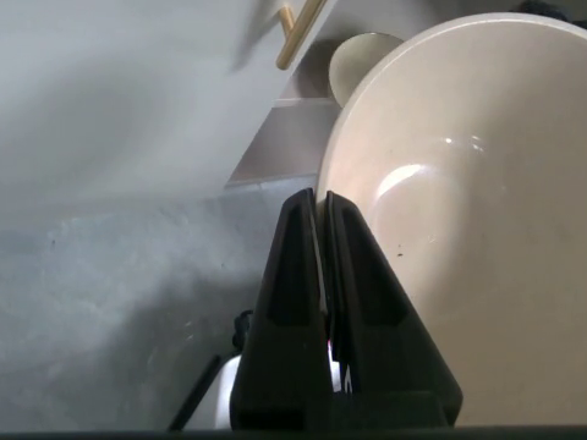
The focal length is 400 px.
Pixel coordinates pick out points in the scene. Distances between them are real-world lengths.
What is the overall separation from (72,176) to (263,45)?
1.001ft

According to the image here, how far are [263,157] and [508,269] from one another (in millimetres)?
526

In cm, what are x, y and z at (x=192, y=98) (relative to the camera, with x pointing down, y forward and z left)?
(-11.7, 38.1, 9.7)

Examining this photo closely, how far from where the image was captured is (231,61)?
33.9 cm

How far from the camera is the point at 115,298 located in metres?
0.723

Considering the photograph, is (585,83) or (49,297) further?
(49,297)

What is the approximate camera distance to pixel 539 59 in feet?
0.456

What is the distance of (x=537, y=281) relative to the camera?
0.170m

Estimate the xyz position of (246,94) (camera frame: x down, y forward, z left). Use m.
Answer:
(-0.127, 0.401, 0.048)

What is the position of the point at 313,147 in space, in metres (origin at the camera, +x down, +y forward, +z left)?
(-0.129, 0.706, -0.035)

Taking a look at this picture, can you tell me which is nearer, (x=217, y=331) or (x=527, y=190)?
(x=527, y=190)

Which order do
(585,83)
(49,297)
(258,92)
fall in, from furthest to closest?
(49,297) → (258,92) → (585,83)

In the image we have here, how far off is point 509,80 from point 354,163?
6.7 cm

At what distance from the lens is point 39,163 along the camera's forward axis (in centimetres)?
42.4

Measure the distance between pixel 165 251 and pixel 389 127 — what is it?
0.691m

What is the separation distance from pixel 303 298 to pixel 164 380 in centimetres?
76.2

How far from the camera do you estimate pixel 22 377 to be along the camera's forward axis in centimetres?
65.0

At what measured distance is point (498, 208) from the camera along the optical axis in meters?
0.179

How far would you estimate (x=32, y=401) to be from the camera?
652 millimetres

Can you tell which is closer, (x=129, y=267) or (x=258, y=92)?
(x=258, y=92)

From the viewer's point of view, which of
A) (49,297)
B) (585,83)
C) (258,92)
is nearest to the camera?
(585,83)

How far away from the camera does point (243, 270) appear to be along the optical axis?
833 mm

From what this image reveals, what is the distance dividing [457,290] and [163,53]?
0.267 metres
